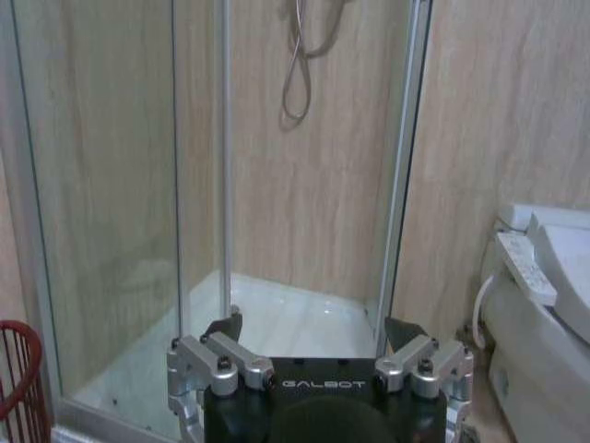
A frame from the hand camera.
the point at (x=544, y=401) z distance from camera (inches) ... 35.7
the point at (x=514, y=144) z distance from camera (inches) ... 47.3
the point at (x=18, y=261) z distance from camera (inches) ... 27.1
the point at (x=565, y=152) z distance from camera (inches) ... 46.1
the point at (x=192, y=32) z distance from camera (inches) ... 22.6
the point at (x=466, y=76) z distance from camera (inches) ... 47.3
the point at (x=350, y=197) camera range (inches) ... 53.9
